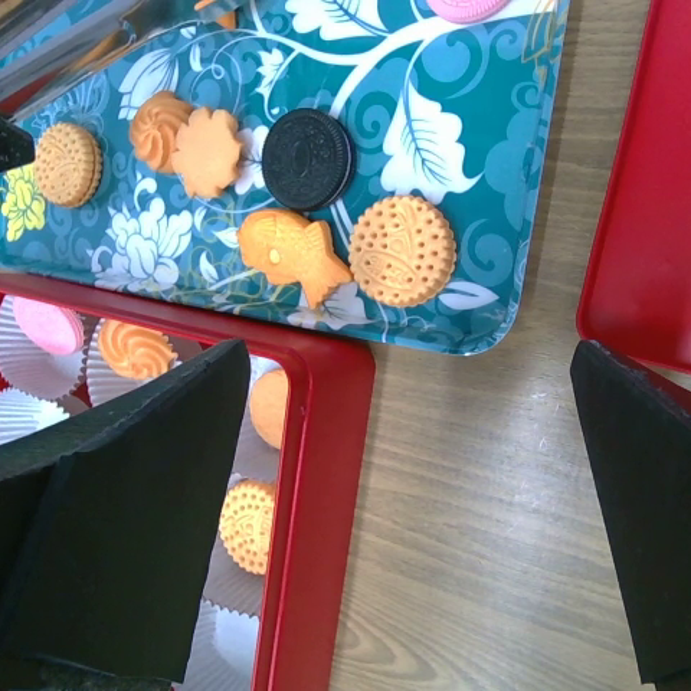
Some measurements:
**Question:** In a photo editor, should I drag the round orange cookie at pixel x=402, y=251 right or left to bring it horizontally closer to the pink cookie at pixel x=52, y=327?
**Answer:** left

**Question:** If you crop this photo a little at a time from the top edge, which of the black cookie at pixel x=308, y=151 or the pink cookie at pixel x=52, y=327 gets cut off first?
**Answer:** the black cookie

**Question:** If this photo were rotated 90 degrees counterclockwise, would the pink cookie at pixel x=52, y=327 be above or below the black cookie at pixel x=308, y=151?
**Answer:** below

